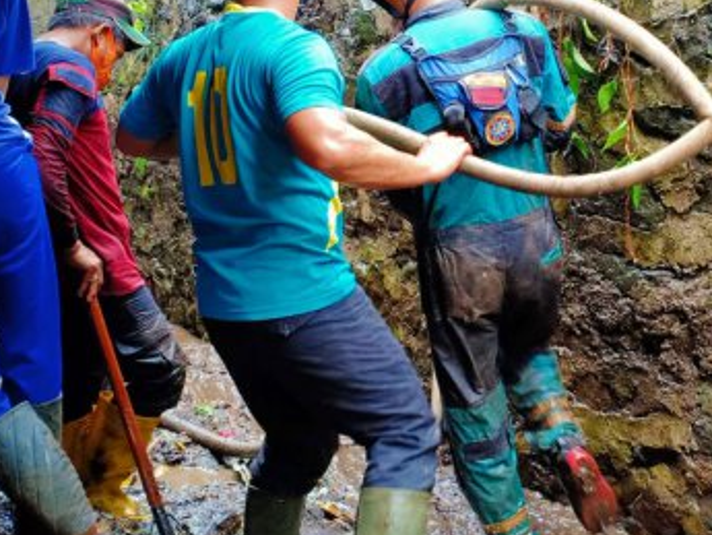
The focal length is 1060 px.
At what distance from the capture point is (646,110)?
11.7 feet

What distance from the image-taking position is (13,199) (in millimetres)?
2973

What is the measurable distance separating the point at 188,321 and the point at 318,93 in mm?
3548

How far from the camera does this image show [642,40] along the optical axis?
2.76m

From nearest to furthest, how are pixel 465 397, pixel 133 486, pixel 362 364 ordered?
pixel 362 364
pixel 465 397
pixel 133 486

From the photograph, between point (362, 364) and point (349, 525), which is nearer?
point (362, 364)

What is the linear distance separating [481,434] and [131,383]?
3.90 ft

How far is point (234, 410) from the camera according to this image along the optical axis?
5062 millimetres

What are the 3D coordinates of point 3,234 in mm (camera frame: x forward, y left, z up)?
(2988, 934, 91)

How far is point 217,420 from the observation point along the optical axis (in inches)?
194

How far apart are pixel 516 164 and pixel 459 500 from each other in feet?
4.67

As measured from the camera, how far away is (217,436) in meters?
4.58

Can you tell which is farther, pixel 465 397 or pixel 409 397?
pixel 465 397

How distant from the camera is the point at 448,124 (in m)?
3.24

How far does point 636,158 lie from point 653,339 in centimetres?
65

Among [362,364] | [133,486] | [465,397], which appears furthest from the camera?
[133,486]

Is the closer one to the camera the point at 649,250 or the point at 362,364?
the point at 362,364

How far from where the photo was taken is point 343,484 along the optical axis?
4.27 meters

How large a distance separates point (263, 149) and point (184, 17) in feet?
10.9

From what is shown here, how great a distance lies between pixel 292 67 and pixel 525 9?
148cm

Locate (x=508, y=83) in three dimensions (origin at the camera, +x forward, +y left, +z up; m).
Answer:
(3.23, -0.47, 0.57)

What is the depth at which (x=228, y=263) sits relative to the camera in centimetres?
285

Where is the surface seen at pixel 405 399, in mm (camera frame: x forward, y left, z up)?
(2833, -134, -350)
